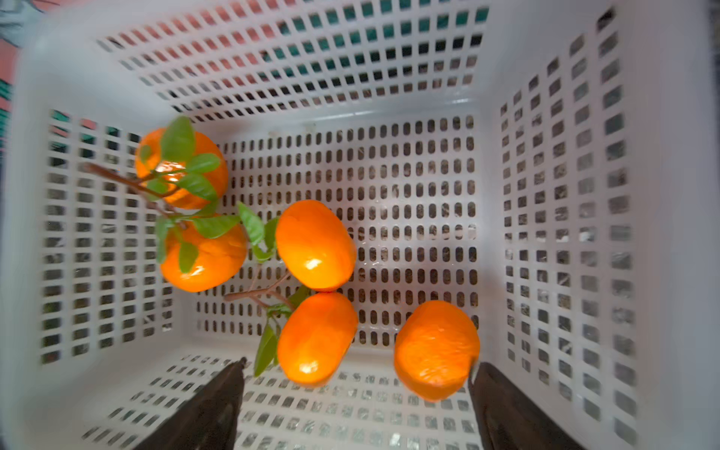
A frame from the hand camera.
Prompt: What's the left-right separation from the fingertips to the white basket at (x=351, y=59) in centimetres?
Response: Left by 0.5 centimetres.

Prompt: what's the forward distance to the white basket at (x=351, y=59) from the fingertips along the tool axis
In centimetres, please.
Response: 14.0 centimetres.

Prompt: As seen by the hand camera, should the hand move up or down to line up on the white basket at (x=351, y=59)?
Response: Up.

